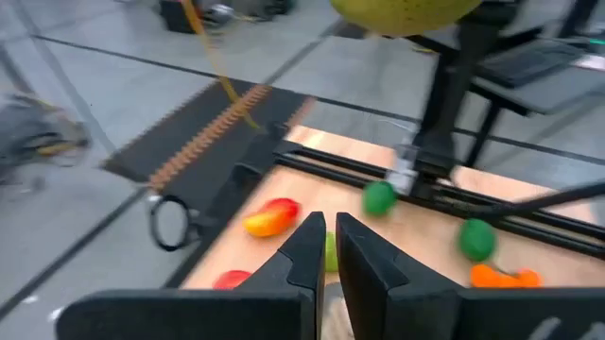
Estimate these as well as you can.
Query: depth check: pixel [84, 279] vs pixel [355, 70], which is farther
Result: Pixel [355, 70] is more distant.
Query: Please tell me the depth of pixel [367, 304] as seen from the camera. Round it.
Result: Its depth is about 8 centimeters.
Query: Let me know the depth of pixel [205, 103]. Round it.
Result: Estimated at 261 centimeters.
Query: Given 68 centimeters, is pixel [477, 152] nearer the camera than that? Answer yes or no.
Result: no
